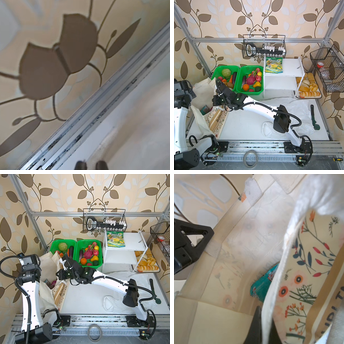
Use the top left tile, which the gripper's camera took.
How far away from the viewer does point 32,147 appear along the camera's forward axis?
0.420 meters

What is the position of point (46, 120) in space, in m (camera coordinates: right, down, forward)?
(-0.082, 0.071, 0.379)

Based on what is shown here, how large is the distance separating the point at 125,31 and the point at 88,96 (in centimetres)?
18.5

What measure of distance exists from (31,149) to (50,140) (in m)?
0.049

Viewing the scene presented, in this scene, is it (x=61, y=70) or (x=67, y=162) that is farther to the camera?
(x=67, y=162)

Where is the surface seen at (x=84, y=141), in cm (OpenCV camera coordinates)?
(0.0, 11.7, 39.9)

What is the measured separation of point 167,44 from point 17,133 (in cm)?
42.7

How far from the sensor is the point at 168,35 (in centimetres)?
48.3

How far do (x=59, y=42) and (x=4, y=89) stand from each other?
0.304 feet

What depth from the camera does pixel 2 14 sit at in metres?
0.161

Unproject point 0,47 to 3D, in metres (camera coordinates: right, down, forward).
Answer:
(-0.088, -0.038, 0.183)

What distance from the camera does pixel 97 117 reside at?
0.432 m

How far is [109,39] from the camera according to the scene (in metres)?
0.335

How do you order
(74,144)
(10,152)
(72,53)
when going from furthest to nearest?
(74,144), (10,152), (72,53)

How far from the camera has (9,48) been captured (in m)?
0.192

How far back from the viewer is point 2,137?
301mm

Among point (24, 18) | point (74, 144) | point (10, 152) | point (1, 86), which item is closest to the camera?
point (24, 18)

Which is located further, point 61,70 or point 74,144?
point 74,144

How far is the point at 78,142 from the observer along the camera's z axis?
40.8cm

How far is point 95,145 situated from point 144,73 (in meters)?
0.209

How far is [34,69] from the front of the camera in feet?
0.794

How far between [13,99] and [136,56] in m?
0.352
